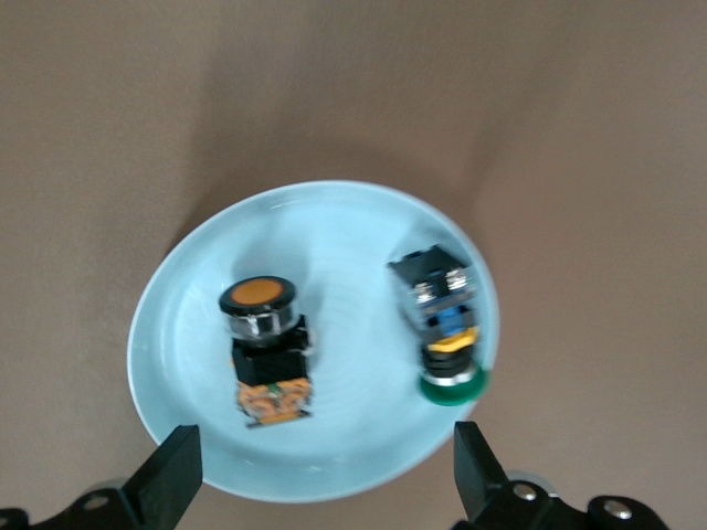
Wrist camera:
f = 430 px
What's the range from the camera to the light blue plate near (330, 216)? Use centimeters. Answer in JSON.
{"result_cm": 20.5}
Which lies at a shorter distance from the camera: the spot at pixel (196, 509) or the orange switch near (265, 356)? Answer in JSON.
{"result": "orange switch near (265, 356)"}
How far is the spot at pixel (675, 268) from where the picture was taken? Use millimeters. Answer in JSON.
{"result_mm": 270}
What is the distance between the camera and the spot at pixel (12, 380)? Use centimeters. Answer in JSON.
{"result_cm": 20.4}
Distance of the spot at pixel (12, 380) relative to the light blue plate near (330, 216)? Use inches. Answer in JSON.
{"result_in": 6.8}
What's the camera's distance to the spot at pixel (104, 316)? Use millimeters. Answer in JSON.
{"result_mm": 203}
